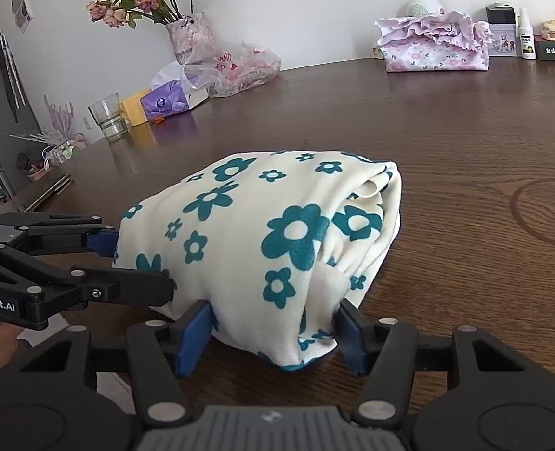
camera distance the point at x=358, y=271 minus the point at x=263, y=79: -67.5 cm
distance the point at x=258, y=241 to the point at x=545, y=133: 30.1 cm
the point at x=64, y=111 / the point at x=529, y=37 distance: 253.3 cm
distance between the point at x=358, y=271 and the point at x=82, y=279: 12.9 cm
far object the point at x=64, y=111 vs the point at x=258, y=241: the point at x=64, y=111
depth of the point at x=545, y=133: 26.0 cm
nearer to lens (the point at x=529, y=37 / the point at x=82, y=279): the point at x=82, y=279
